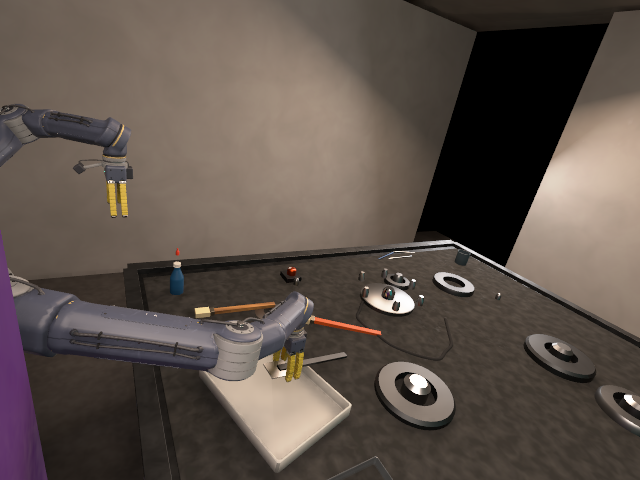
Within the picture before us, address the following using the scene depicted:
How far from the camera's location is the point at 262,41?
2.877 m

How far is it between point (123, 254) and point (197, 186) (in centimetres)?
88.0

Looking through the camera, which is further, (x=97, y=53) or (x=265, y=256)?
(x=97, y=53)

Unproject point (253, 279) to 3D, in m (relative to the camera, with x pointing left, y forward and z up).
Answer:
(0.358, 1.851, -0.213)

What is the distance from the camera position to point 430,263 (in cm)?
249.6

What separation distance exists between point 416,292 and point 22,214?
2883 mm

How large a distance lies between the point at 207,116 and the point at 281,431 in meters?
2.607

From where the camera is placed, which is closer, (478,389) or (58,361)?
(478,389)

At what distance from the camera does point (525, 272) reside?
334.0 centimetres

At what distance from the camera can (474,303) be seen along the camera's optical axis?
6.717 feet

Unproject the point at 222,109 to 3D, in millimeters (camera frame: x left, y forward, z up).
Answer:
(835, 2943, 1118)

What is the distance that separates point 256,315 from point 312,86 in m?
2.473

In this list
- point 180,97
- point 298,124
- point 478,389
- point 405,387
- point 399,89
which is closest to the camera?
point 405,387

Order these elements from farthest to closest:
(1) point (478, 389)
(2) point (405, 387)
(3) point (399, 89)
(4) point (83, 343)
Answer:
(3) point (399, 89), (1) point (478, 389), (2) point (405, 387), (4) point (83, 343)

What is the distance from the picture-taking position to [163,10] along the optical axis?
2473 mm

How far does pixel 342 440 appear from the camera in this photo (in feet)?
3.486

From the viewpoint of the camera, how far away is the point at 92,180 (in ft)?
8.825

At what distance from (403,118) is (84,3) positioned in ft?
9.906

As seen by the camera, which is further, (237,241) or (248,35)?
(237,241)

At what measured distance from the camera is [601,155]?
2.781 meters

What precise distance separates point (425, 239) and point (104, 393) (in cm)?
461.5

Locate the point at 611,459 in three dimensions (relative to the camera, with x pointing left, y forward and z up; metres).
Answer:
(-0.999, 1.177, -0.752)

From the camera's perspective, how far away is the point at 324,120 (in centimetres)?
345.8
